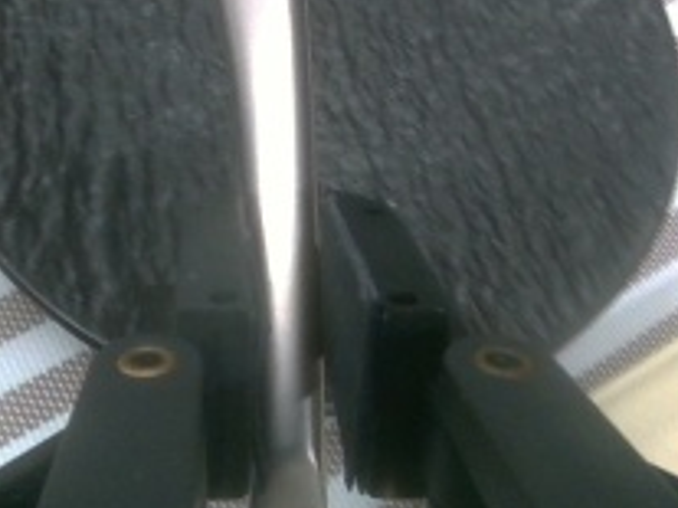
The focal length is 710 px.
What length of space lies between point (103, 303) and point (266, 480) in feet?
0.279

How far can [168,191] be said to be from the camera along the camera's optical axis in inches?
7.01

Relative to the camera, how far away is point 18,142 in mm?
168

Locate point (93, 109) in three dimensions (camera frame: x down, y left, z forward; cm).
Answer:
(-3.8, 6.5, 18.0)

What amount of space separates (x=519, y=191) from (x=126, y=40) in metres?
0.115

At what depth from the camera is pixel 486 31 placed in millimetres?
214

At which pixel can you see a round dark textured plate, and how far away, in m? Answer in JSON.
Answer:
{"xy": [486, 24], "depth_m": 0.215}

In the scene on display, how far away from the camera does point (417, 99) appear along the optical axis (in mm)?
204

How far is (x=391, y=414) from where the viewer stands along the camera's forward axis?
0.078 metres

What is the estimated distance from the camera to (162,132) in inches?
7.23

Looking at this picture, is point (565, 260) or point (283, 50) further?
point (565, 260)

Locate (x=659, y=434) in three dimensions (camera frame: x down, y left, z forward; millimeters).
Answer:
(45, -80, 199)

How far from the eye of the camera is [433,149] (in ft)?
0.655

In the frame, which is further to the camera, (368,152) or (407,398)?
(368,152)

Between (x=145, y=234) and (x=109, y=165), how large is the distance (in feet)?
0.071

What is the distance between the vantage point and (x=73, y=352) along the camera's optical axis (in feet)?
0.560

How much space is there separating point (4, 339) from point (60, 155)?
4.8 cm

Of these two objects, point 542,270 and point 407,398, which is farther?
point 542,270
